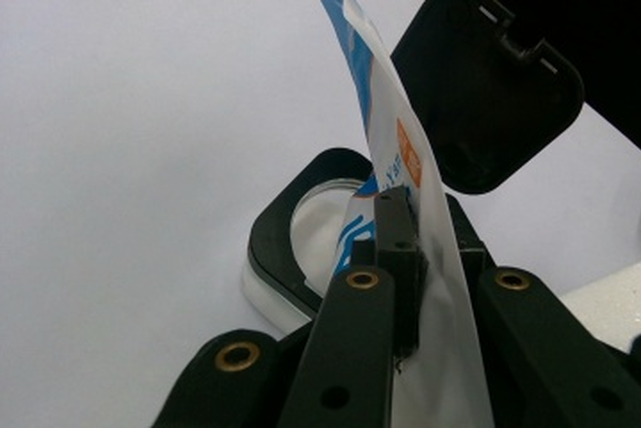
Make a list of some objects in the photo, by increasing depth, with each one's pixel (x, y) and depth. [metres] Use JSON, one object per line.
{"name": "black plastic part", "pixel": [346, 370], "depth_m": 0.065}
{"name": "black plastic part", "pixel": [230, 382], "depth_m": 0.066}
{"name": "black plastic part", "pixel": [397, 252], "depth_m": 0.101}
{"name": "black plastic part", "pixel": [269, 250], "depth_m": 0.154}
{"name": "black plastic part", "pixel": [486, 102], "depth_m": 0.157}

